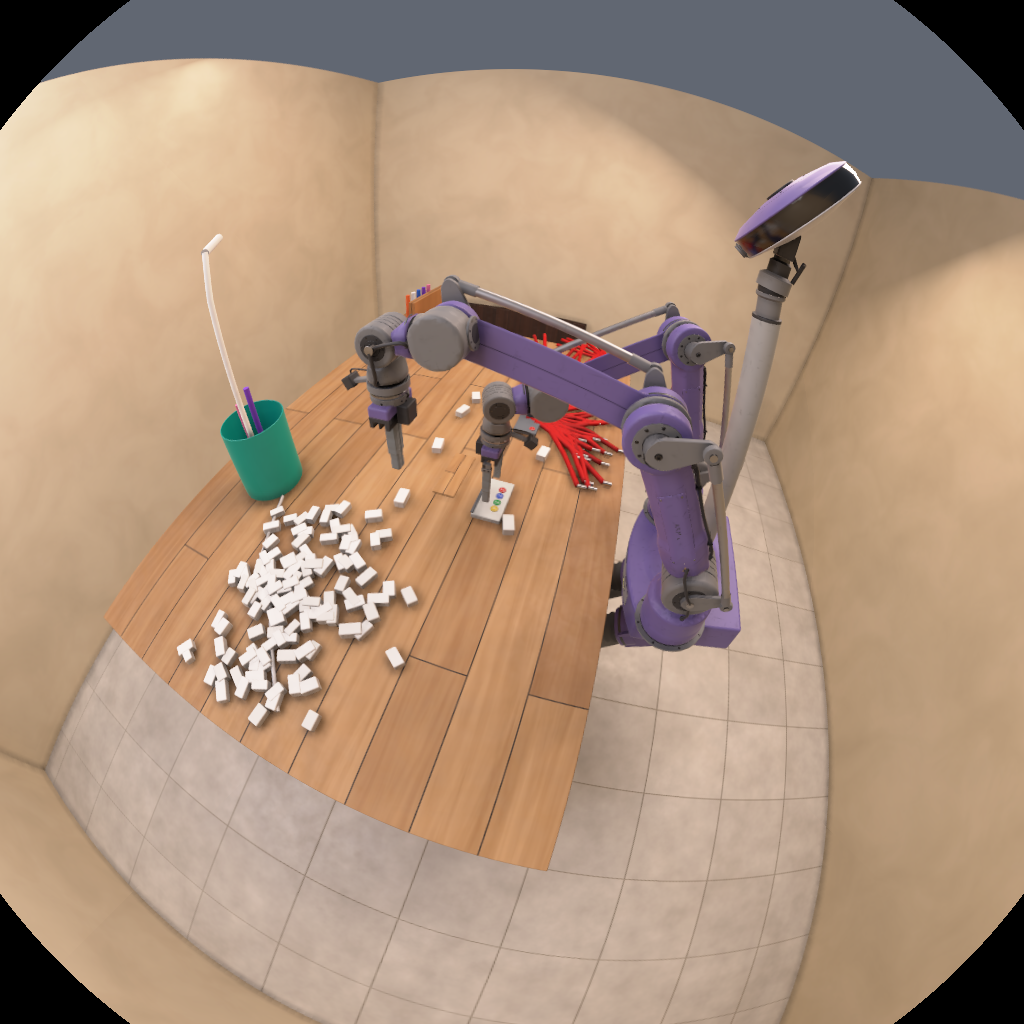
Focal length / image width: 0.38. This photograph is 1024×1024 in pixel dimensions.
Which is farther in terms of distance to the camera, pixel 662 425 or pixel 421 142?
pixel 421 142

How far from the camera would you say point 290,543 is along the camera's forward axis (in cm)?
83.3

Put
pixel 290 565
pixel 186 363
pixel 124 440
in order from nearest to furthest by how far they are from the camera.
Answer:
pixel 290 565
pixel 124 440
pixel 186 363

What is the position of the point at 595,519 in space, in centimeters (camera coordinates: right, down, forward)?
(21.6, 1.9, 98.2)

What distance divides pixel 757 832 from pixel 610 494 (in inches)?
59.73

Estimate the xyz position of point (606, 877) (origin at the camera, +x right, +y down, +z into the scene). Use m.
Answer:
(0.326, 1.260, 0.872)

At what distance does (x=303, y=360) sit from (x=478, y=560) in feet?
7.622

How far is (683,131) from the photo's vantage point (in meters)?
1.396

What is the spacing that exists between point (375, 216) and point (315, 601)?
3.095 metres

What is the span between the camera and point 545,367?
19.34 inches

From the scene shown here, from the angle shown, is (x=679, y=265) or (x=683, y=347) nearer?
(x=683, y=347)

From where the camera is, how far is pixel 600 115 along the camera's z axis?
1.472m

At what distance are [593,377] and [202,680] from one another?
3.048 feet

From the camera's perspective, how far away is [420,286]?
272.4 cm

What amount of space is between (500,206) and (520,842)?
3.175 m

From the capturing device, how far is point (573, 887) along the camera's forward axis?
2.783 feet

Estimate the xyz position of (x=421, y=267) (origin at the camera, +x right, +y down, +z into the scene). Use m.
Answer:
(-0.725, -1.959, 2.599)

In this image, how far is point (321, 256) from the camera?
6.629ft

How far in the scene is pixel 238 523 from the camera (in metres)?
0.851

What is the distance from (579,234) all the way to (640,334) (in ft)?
2.863

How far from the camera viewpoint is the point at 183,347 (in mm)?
1314

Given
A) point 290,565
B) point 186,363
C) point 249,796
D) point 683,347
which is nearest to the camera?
point 683,347

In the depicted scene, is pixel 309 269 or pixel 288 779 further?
pixel 309 269
